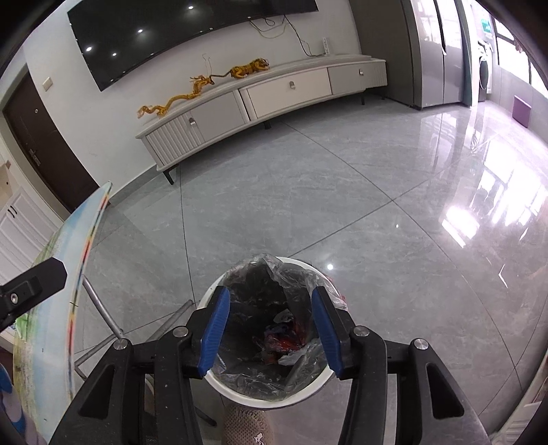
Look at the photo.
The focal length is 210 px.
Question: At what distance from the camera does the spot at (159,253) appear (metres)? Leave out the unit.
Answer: 0.854

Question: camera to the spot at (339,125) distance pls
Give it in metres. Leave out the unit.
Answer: 1.124

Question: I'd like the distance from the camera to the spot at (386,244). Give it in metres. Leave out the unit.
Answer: 0.601

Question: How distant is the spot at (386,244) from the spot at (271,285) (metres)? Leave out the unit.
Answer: 0.435

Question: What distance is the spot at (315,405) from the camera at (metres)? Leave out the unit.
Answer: 0.388

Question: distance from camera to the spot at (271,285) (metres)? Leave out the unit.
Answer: 0.378

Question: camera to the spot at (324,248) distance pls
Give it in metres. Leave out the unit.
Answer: 0.658

